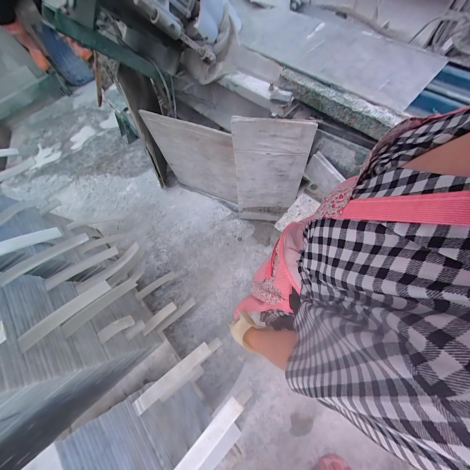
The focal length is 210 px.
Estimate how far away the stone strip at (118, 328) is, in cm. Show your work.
Endpoints: (98, 339), (133, 318)
True span ≈ 12.4 cm
Span in pixels = √((133 − 98)² + (339 − 318)²) = 41 px
Depth = focal length × true span ÷ span in pixels = 210 × 12.4 ÷ 41 = 63.5 cm
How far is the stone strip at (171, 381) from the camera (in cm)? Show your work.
Endpoints: (135, 409), (208, 347)
True span ≈ 28.0 cm
Span in pixels = √((208 − 135)² + (409 − 347)²) = 96 px
Depth = focal length × true span ÷ span in pixels = 210 × 28.0 ÷ 96 = 61.2 cm
